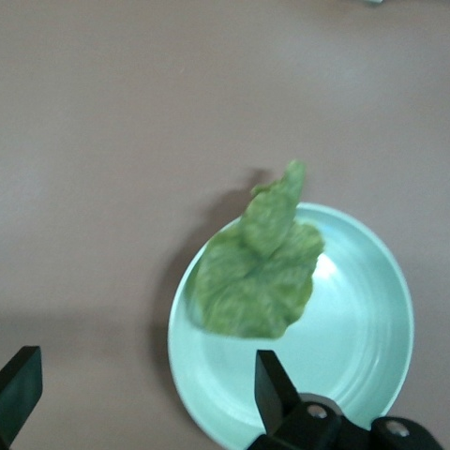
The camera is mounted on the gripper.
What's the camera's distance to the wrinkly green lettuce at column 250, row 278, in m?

0.282 metres.

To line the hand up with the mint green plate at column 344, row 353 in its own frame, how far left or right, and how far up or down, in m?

Right by 0.154 metres, then down by 0.053 metres.

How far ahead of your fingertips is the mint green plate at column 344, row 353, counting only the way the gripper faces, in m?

0.132 metres.

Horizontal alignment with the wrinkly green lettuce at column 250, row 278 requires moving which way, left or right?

Right.

